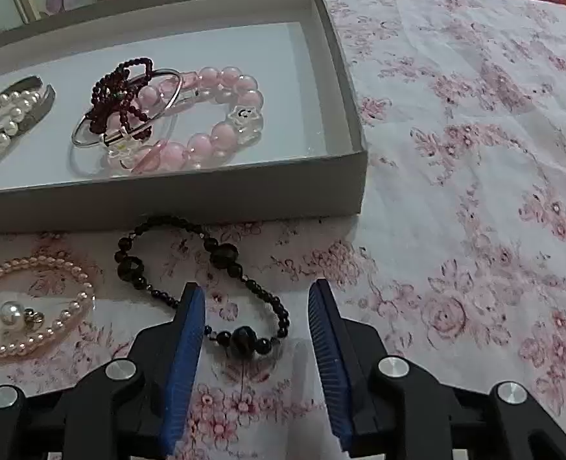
The point at column 249, row 240 has a depth from the camera of 16.0 centimeters.
The distance from the camera to the point at column 255, row 409 is 12.2 centimeters.
The point at column 270, row 8 and the point at column 243, row 436 are 27.9 centimeters apart.
Looking through the camera, the point at column 243, row 436 is about 11.6 centimeters away.
Seen from the camera, the point at column 108, row 80 lies at a depth of 21.7 centimeters.
